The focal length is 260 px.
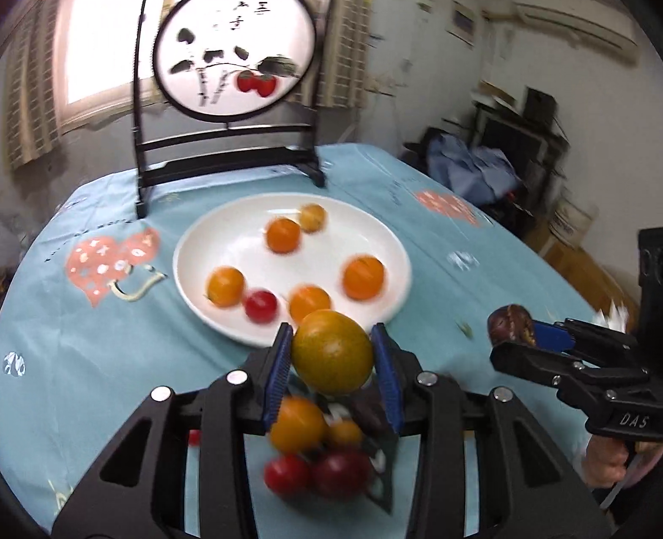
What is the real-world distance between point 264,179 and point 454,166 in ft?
3.04

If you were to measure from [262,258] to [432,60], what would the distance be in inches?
58.42

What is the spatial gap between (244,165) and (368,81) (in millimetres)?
954

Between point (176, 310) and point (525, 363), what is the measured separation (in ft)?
0.90

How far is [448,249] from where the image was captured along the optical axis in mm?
352

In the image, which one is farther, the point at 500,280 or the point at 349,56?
the point at 349,56

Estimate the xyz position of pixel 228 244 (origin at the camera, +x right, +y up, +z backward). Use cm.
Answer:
(-12.8, 3.0, -30.4)

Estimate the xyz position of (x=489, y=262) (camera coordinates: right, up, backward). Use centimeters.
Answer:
(24.3, 1.0, -34.9)

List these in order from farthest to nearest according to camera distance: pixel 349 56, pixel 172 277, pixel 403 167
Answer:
1. pixel 349 56
2. pixel 403 167
3. pixel 172 277

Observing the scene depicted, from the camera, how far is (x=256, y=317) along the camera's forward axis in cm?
21.3

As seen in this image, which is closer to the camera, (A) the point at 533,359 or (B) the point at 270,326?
(A) the point at 533,359

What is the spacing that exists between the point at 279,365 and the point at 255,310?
127 millimetres

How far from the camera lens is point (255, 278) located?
27.1 centimetres

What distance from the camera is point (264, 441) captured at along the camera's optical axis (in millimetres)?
154

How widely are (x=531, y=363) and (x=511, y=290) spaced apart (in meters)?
0.27

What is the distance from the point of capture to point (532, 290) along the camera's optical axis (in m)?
0.31

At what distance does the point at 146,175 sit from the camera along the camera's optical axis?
1.191 ft

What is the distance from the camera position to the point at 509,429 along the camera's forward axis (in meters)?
0.05

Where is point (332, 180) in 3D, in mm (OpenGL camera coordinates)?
(1, 179, -506)

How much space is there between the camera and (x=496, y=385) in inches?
7.84

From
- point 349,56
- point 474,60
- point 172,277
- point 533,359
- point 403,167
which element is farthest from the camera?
point 474,60

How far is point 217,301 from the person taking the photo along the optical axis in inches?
8.54

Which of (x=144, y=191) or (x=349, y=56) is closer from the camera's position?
(x=144, y=191)
